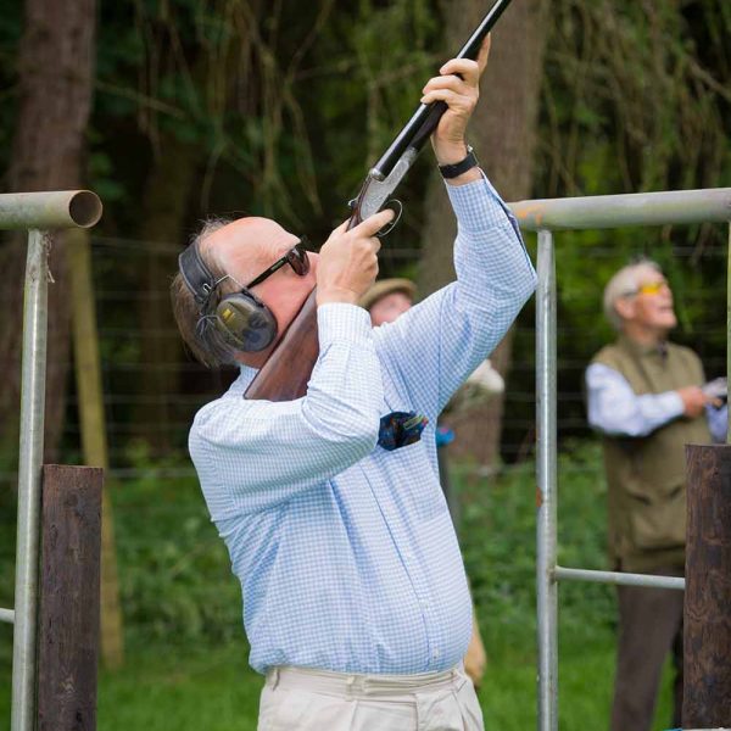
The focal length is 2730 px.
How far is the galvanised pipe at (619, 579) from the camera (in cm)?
496.3
